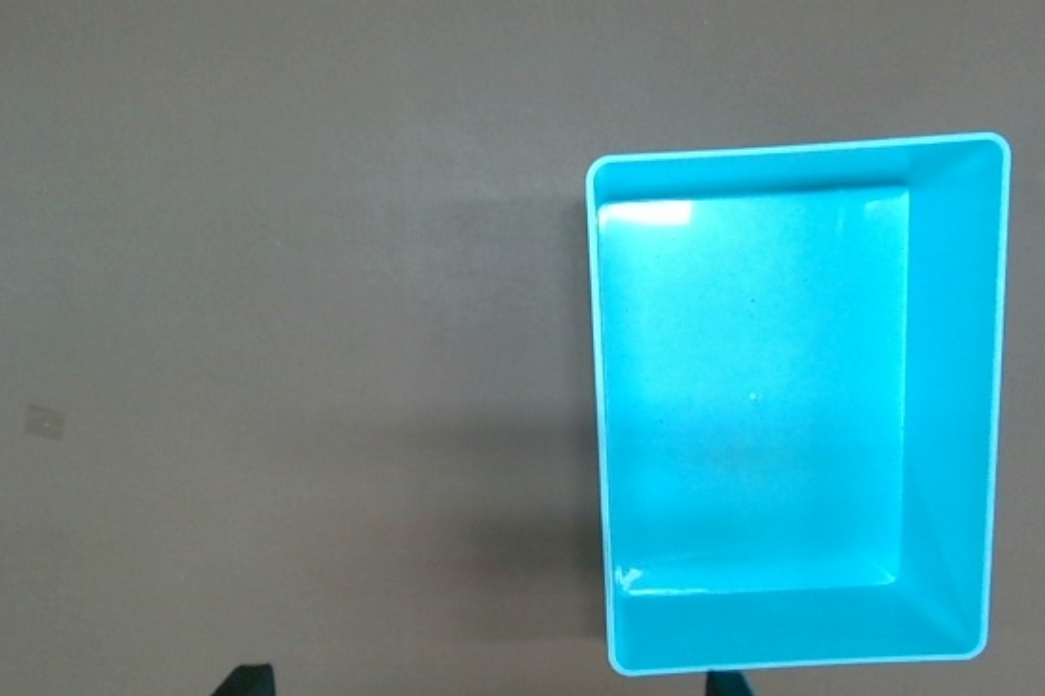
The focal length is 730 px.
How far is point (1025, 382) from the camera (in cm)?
52.9
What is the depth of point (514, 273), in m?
0.525
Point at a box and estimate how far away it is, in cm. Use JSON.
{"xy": [770, 422], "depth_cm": 53.7}
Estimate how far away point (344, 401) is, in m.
0.543
